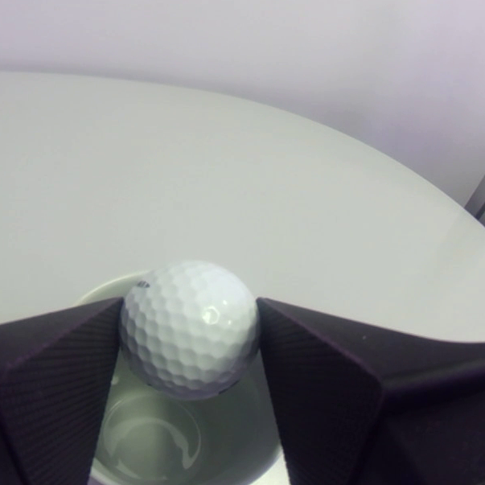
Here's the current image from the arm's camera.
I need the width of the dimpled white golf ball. Approximately 4.8cm.
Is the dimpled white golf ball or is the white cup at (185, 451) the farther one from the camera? Farther: the white cup
